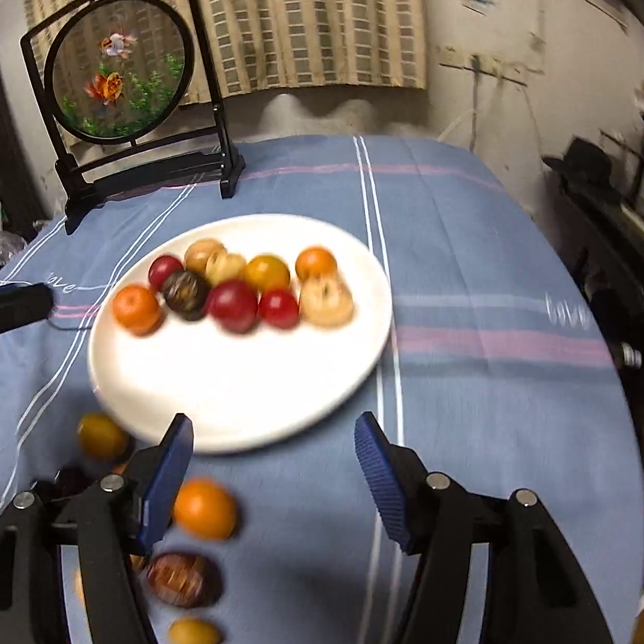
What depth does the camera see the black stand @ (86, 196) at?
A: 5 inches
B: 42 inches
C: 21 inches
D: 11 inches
C
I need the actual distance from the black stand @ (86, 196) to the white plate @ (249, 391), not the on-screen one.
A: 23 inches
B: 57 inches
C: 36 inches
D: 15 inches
A
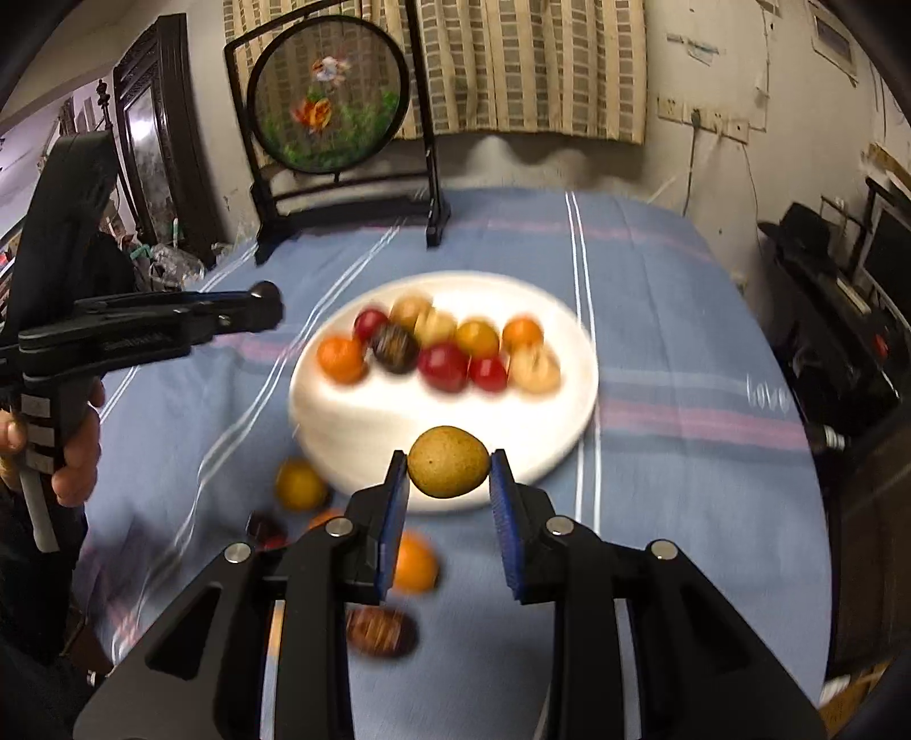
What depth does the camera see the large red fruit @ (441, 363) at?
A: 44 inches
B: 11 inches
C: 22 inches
B
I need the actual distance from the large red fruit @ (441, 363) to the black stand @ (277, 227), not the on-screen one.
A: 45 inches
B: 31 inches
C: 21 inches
C
